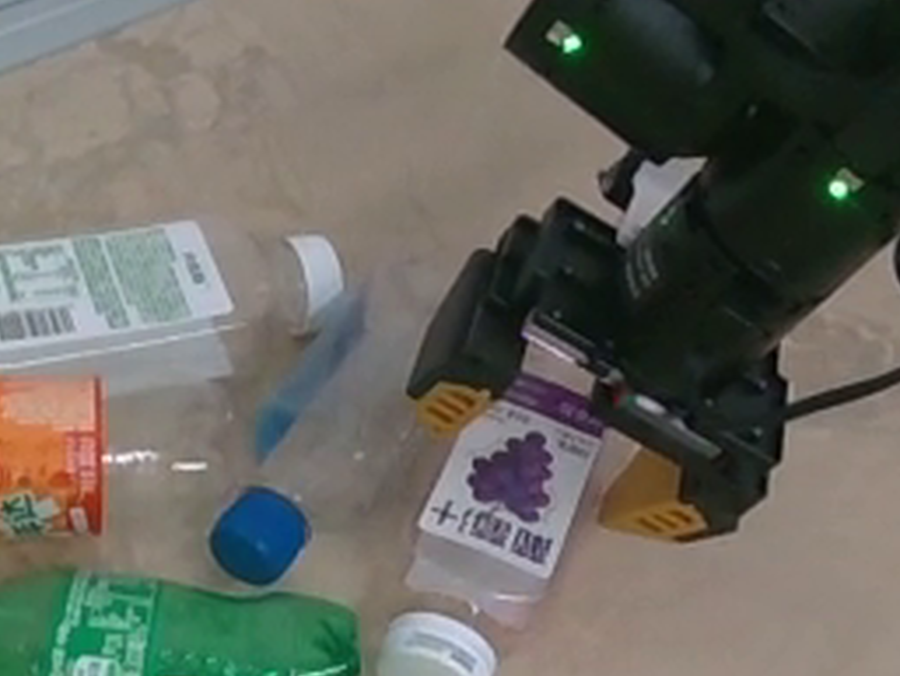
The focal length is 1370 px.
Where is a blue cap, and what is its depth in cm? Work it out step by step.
Location: (257, 534)
Edge pixels: (225, 571), (294, 502)
Size in pixels = sqrt((294 - 225)^2 + (571 - 502)^2) = 98 px
Actual size: about 3.5 cm
Depth = focal length * actual size / size in pixels = 1370 * 3.5 / 98 = 48.9 cm
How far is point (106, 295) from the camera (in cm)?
52.7
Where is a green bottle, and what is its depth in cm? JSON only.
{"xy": [127, 674], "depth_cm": 41.8}
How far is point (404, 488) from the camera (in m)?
0.557
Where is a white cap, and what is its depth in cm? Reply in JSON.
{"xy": [432, 656], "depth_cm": 47.0}
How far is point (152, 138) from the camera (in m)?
0.645
